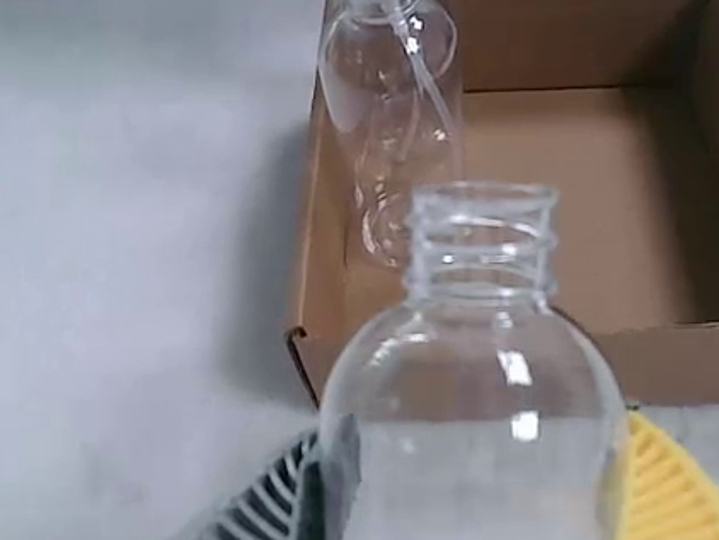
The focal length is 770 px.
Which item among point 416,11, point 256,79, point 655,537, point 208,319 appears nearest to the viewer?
point 655,537

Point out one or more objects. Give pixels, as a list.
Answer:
- open bottle [471,464]

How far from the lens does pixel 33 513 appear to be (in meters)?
0.24

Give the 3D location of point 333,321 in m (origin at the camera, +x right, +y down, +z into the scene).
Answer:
(-0.008, 0.016, 0.248)

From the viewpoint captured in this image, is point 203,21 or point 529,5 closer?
point 529,5

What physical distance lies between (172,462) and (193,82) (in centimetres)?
17.4

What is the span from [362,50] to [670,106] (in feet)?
0.50

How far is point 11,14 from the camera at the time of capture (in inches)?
15.01

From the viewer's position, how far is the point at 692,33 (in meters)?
0.29

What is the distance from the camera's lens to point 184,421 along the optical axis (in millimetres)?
252

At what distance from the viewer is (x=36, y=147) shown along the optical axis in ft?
1.08

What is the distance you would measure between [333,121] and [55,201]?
125 mm

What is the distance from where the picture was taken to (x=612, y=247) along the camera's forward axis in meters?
0.27

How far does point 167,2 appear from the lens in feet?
1.24

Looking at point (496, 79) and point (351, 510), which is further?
point (496, 79)

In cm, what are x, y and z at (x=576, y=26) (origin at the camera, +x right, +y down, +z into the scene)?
(8.5, -9.5, 29.8)

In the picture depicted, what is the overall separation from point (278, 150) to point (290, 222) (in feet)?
0.12

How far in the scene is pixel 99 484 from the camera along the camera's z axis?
0.24 meters
